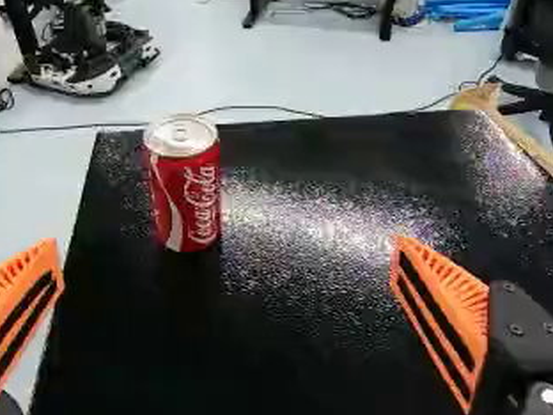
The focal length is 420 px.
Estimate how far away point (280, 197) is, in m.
0.41
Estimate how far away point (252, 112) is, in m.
2.01
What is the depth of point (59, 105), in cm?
207.9
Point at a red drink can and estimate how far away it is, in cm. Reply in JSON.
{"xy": [181, 187], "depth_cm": 31.4}
